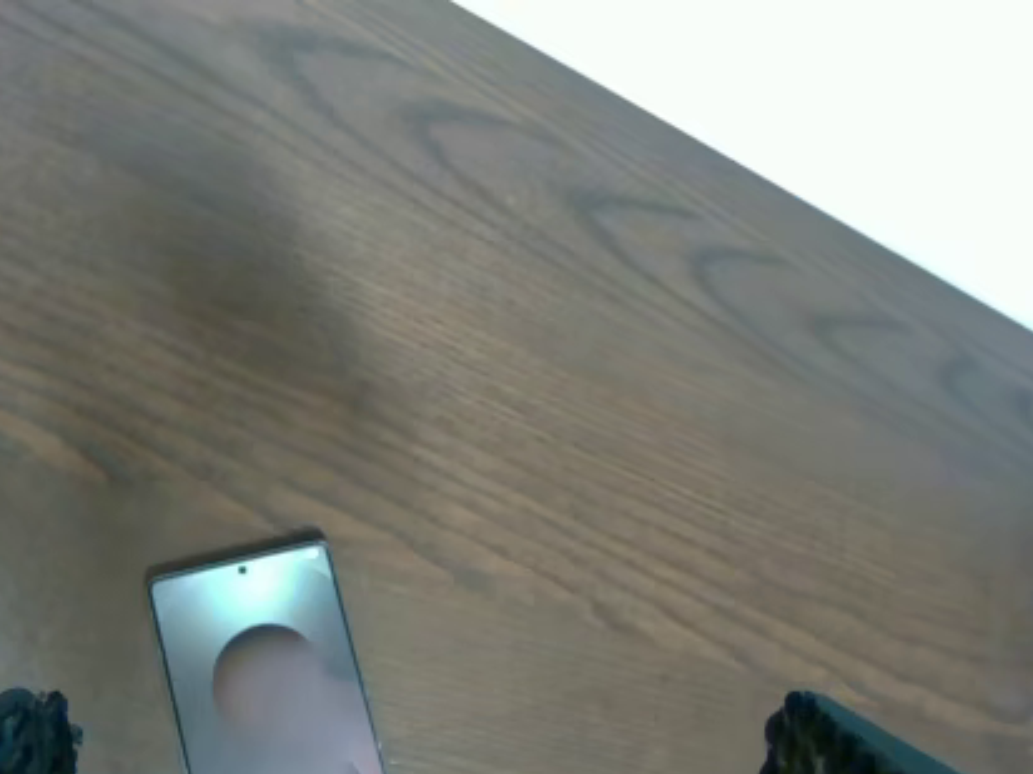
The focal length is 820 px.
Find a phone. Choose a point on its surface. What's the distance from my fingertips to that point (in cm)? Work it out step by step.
Where the fingertips would meet: at (412, 739), depth ≈ 9.5 cm
Phone: at (259, 662), depth ≈ 32.5 cm
Ahead = object depth - fingertip depth = 32.5 - 9.5 = 23.0 cm
Right of the fingertips ≈ -6.4 cm
Down from the fingertips ≈ 5.1 cm
Straight-line distance = √(ahead² + right² + down²) = √(23.0² + (-6.4)² + 5.1²) = 24.4 cm
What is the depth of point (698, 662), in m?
0.43
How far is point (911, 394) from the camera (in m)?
0.58
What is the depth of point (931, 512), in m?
0.55
